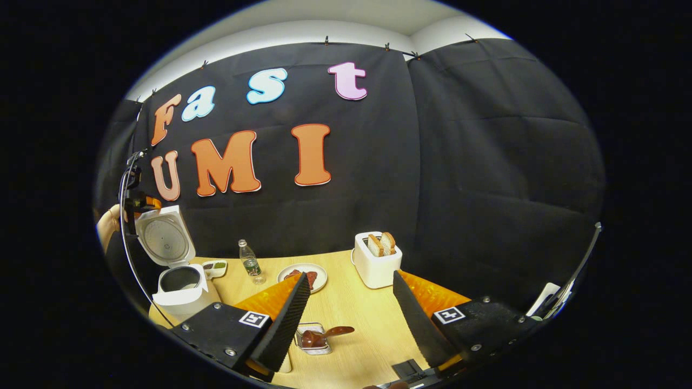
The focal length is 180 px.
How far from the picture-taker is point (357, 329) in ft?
1.193

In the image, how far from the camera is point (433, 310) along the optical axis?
7.1 cm

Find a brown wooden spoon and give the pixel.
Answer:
(330, 332)

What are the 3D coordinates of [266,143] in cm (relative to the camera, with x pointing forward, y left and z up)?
(68.5, 35.7, 28.3)

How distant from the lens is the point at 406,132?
813 mm

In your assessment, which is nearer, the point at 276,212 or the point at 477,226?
the point at 477,226

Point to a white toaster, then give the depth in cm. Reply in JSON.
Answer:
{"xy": [377, 264], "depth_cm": 50.0}

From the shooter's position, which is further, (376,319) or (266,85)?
(266,85)

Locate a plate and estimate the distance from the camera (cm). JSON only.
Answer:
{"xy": [319, 276], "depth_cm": 62.8}

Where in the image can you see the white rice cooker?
(183, 295)

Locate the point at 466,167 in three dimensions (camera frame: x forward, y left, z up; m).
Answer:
(0.606, -0.517, 0.152)

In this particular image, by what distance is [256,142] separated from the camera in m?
0.670

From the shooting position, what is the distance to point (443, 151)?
0.707 meters

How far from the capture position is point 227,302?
42.1 centimetres

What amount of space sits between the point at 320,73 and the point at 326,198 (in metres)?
0.727

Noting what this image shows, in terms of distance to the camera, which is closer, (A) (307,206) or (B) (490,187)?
(B) (490,187)

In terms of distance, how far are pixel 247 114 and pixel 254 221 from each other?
0.592 meters

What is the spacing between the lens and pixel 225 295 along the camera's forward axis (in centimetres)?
46.0

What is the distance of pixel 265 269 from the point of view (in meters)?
0.685

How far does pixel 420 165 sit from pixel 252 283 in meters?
1.044

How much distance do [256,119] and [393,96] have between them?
704 millimetres

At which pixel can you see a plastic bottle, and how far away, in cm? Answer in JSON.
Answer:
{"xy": [250, 261], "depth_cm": 54.5}
